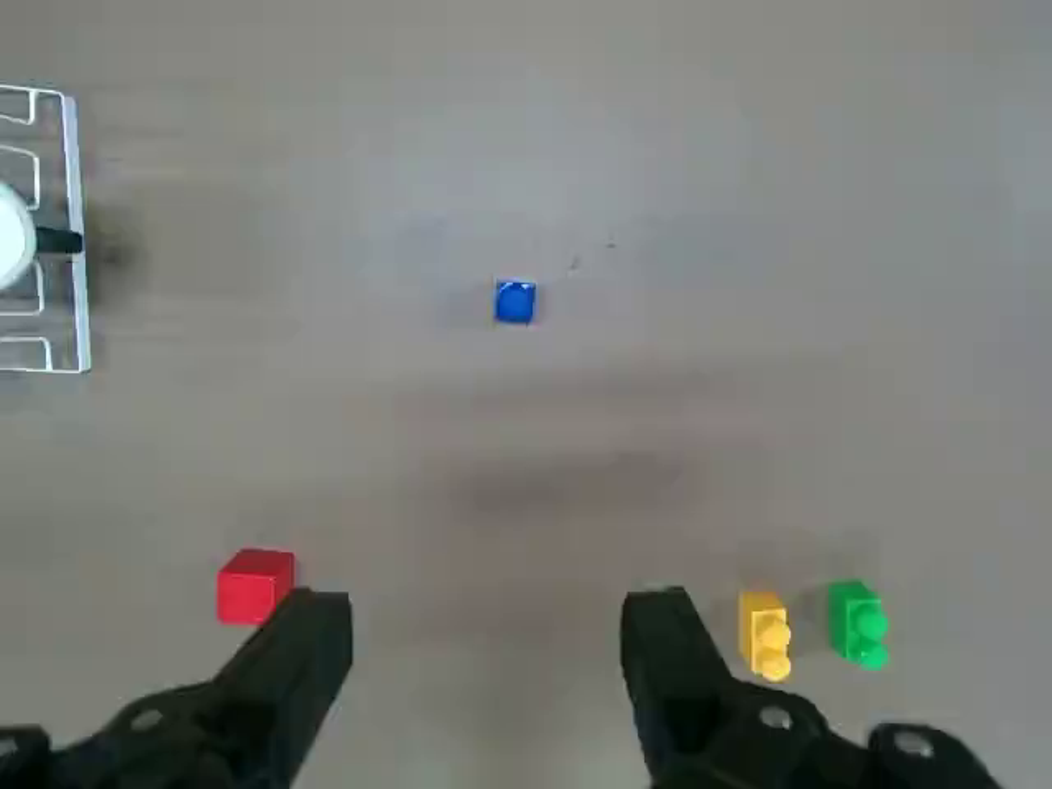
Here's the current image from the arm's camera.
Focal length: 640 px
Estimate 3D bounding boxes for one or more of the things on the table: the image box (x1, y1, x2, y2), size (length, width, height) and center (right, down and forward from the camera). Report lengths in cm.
- red cube: [217, 549, 296, 625], [5.1, 4.8, 5.0], [-23.6, 16.9, 56.3] cm
- yellow toy brick: [740, 590, 791, 682], [6.3, 3.4, 5.0], [21.6, 21.9, 57.5] cm
- green toy brick: [828, 579, 888, 671], [6.1, 3.3, 5.2], [30.0, 20.8, 57.3] cm

